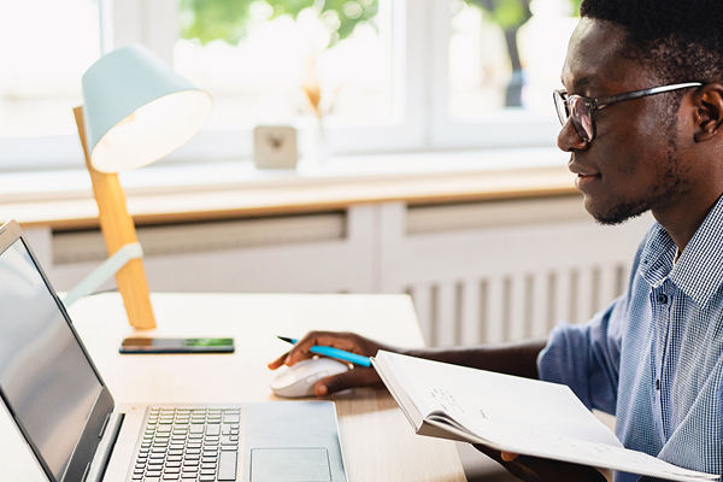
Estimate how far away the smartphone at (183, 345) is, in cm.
138.9
